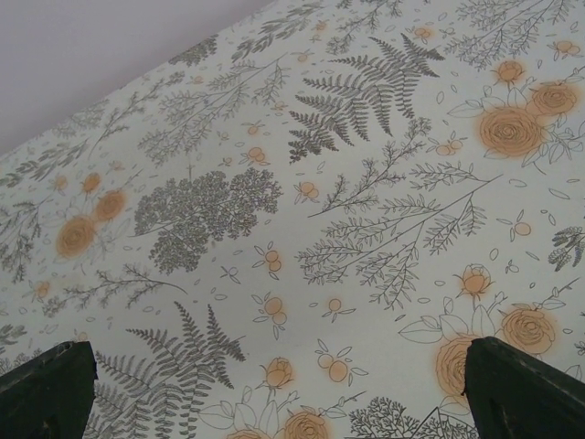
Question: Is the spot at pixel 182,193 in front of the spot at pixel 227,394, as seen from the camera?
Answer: Nope

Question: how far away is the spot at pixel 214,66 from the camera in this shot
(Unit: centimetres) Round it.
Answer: Around 40 cm

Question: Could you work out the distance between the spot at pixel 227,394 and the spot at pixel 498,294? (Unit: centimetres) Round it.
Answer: Around 19 cm

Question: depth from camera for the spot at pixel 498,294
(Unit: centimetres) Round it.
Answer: Around 25 cm

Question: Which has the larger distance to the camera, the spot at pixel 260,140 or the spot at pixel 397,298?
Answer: The spot at pixel 260,140

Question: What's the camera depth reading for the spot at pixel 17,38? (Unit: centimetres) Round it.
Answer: Around 34 cm

